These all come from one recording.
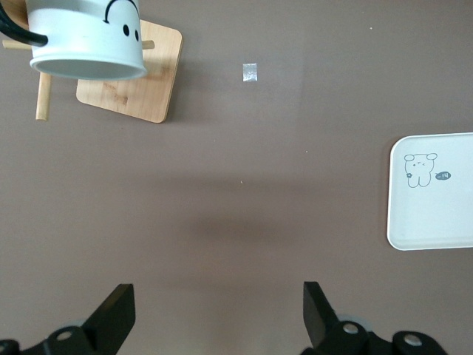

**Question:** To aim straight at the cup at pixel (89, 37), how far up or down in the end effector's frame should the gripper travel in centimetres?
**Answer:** Estimate: 16.8 cm up.

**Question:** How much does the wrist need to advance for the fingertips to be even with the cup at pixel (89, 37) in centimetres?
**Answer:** I'd say 7.0 cm.

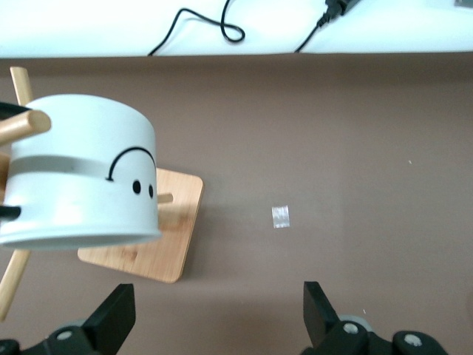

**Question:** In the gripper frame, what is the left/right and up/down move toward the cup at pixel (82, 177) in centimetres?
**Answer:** Go 7.4 cm to the left and 6.4 cm up.

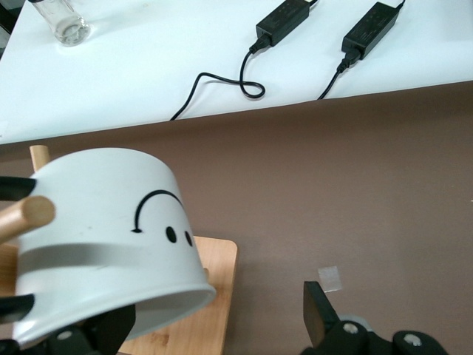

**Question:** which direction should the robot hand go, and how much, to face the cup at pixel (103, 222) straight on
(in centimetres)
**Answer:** Move the gripper 5.0 cm to the left and 4.7 cm up.

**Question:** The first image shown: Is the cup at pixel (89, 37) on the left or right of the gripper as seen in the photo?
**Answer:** It's left for the cup at pixel (89, 37).

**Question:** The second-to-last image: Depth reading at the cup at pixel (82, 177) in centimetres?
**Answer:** 15.3 cm.

